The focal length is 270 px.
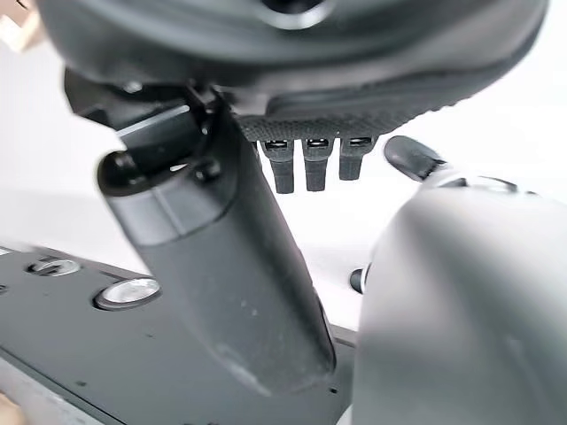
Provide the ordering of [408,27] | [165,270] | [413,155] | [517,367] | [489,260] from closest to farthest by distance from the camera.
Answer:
[408,27] → [165,270] → [517,367] → [489,260] → [413,155]

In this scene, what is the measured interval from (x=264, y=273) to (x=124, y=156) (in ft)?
0.132

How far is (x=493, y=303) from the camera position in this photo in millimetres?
134

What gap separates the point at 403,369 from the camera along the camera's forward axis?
13.3cm

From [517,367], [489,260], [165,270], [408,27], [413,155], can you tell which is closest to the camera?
[408,27]

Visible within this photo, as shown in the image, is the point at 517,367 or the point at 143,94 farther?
the point at 517,367

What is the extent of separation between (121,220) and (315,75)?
4.7 cm

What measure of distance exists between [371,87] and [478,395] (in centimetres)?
13.0

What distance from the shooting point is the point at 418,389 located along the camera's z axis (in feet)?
0.402

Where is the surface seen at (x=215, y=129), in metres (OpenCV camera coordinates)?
(-0.014, -0.019, 0.057)

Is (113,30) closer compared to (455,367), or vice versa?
(113,30)

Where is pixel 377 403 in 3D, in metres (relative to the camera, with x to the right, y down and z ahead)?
(0.047, 0.090, 0.130)

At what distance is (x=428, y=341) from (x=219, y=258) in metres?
0.129

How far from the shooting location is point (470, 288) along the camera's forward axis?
0.479 ft

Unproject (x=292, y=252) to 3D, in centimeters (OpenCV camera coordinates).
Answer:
(0.3, 0.9, 7.4)

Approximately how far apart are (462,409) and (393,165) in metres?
0.519

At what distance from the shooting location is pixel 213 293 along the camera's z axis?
0.064 meters

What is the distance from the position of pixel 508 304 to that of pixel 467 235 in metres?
0.057

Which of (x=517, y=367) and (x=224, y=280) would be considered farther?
(x=517, y=367)

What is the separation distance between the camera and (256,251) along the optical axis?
6.4cm

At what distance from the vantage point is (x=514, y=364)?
0.110 metres

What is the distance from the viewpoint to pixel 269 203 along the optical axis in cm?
6.8

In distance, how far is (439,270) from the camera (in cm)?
16.4
